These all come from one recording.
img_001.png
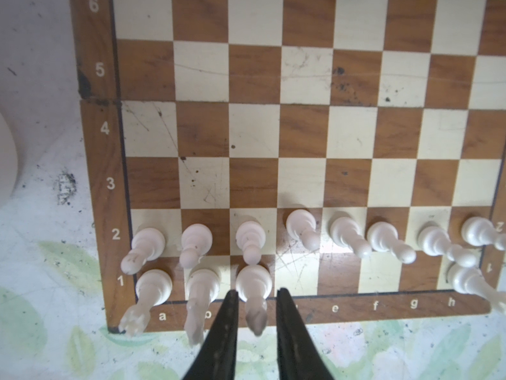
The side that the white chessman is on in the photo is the left.
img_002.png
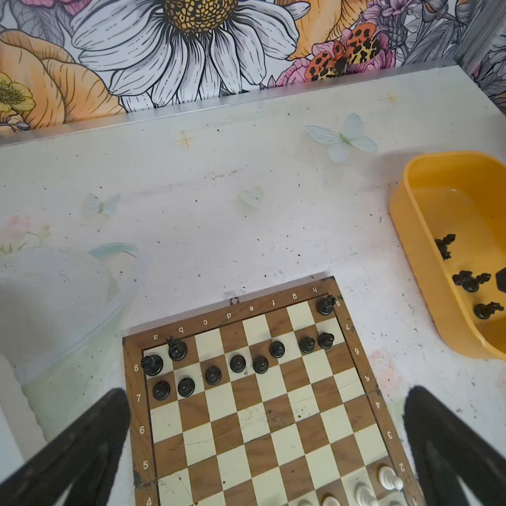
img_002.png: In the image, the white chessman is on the right.
